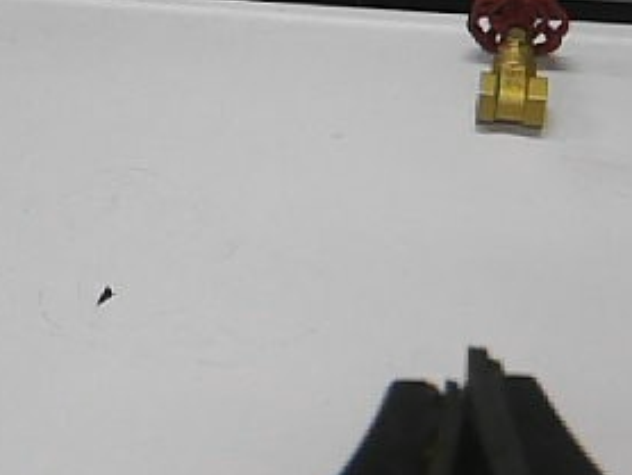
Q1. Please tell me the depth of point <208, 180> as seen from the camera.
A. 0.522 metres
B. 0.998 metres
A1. A

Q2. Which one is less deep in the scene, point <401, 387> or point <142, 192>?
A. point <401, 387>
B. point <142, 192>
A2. A

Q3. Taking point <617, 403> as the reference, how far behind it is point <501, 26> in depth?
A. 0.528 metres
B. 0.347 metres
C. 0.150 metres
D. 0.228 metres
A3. C

